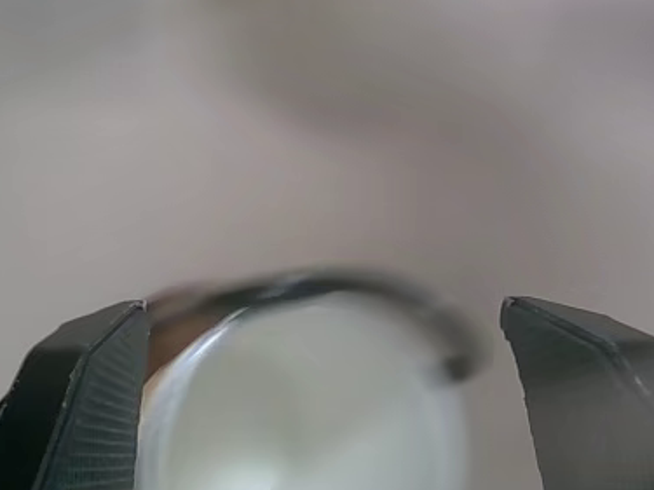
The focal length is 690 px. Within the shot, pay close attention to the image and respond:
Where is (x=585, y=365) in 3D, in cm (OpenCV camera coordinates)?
(3.0, 1.4, 8.2)

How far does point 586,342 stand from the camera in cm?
8.4

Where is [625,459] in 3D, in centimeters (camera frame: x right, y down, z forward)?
(3.1, 2.2, 7.4)

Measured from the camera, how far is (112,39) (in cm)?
25.7

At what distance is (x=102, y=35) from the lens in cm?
25.6

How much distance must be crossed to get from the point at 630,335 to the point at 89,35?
0.230 m

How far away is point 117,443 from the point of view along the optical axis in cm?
8.3

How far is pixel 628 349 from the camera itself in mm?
80

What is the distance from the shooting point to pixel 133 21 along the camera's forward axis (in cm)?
26.2

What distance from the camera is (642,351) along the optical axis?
0.080 metres

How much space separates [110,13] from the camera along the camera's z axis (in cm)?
25.8

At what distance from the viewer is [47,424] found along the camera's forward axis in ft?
0.211

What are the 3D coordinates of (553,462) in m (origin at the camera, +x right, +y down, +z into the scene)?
(0.029, 0.028, 0.090)
